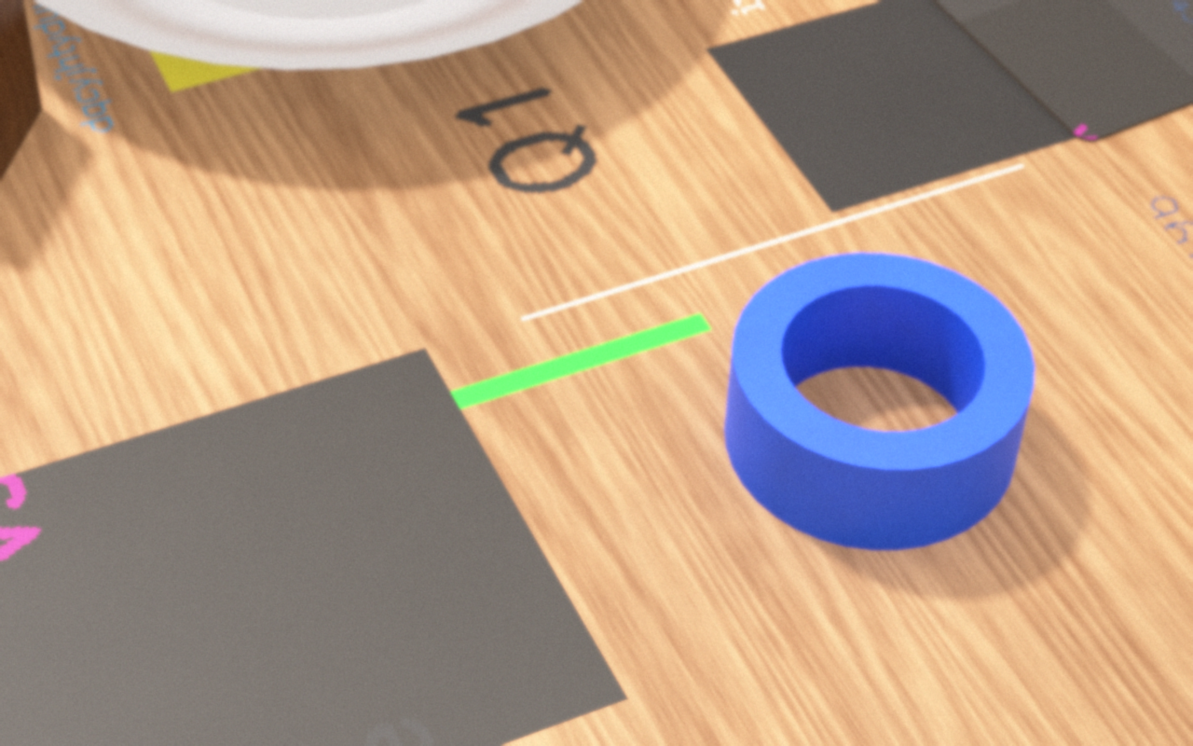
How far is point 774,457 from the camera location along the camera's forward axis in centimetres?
37.5

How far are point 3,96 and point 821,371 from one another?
0.494 ft

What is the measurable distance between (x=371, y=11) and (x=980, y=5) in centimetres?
11.8

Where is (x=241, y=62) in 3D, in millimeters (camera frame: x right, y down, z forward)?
(-62, -54, 424)

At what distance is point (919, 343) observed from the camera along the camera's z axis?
1.308 feet

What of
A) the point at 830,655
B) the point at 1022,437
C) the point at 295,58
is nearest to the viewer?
the point at 830,655

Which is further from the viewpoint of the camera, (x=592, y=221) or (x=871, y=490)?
(x=592, y=221)

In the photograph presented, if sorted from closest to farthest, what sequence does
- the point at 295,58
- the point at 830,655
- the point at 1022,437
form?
the point at 830,655, the point at 1022,437, the point at 295,58

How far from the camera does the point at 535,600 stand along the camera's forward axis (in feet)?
1.214

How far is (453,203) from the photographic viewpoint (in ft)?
1.415

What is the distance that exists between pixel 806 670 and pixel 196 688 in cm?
9.0

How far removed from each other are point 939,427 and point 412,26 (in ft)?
0.432

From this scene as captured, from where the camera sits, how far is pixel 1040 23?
0.470 m

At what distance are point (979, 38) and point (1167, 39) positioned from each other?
0.036 m

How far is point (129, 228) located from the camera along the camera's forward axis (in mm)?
424

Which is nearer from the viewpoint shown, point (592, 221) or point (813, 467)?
point (813, 467)

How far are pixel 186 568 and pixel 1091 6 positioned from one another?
8.43 inches

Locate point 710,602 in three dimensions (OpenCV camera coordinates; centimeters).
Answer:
(1.7, 3.5, 37.1)

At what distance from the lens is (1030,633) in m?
0.368

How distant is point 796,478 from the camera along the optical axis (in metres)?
0.374

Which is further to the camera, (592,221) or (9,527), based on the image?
(592,221)

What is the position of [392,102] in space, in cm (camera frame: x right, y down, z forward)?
(-3.8, -5.0, 45.0)

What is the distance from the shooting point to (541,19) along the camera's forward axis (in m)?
0.435
